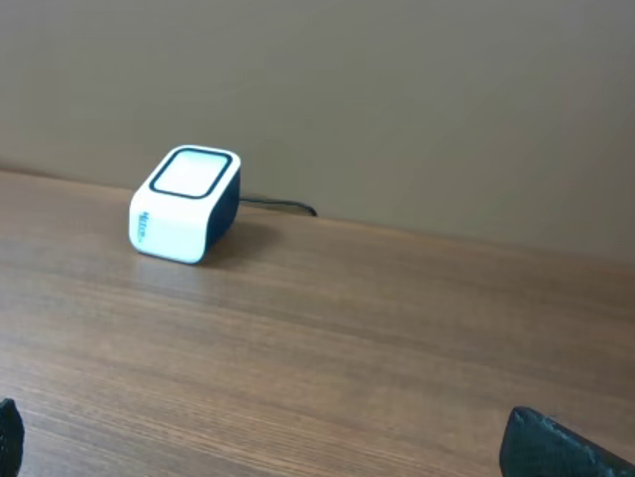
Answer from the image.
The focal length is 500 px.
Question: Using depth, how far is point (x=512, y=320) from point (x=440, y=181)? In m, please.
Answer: approx. 0.192 metres

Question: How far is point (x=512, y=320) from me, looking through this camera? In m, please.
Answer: approx. 0.468 metres

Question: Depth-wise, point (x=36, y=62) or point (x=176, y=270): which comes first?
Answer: point (x=176, y=270)

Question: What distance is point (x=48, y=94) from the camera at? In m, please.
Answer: approx. 0.630 metres

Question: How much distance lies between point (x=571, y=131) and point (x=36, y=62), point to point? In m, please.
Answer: approx. 0.639 metres

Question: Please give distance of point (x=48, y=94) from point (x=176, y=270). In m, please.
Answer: approx. 0.342 metres

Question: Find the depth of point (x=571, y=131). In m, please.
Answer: approx. 0.548 metres

